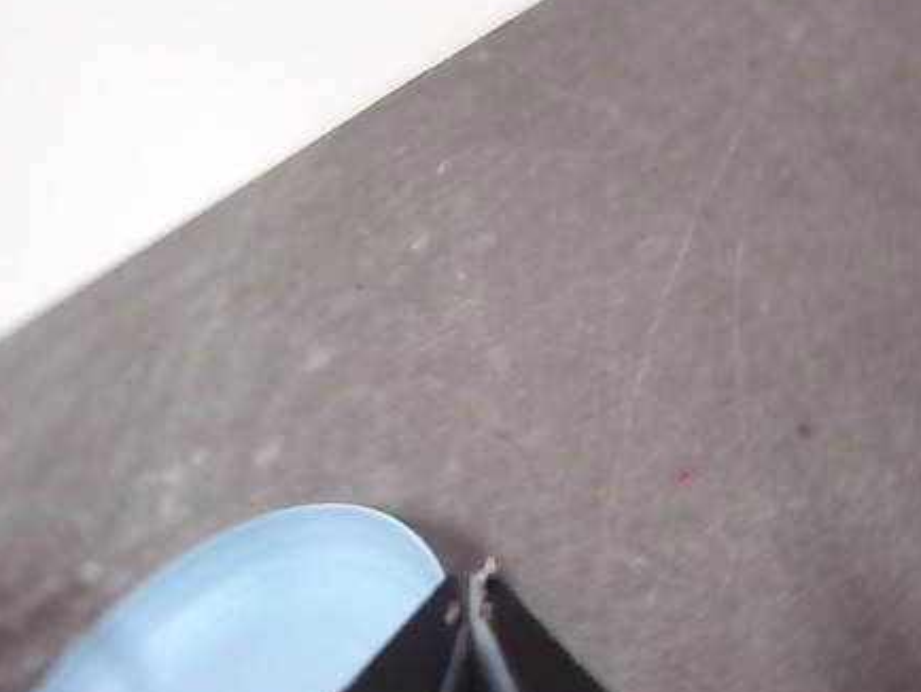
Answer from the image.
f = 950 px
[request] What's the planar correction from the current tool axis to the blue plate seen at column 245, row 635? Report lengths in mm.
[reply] left by 82, down by 128
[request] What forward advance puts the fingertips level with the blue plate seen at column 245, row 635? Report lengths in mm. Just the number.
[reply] 181
